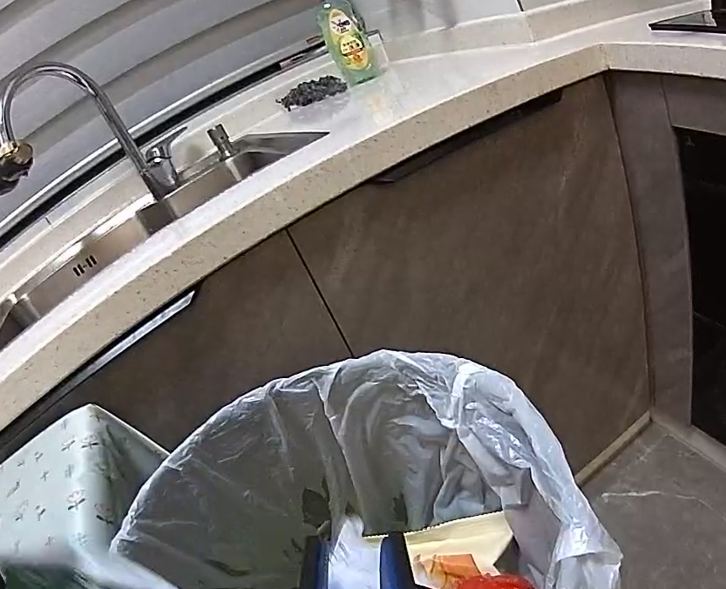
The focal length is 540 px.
the spot at (92, 128) z-depth = 37.6 inches
measured depth of the spot at (678, 458) = 36.2 inches
range the spot at (678, 458) to the spot at (244, 165) = 39.1 inches
3D dist the spot at (92, 128) to the spot at (340, 151) = 27.0 inches
shallower of the spot at (261, 362) and the spot at (244, 165) = the spot at (261, 362)
estimated 3D distance, the spot at (207, 176) to the spot at (261, 362) = 18.6 inches
the spot at (207, 176)-the spot at (340, 151) closer to camera = the spot at (340, 151)
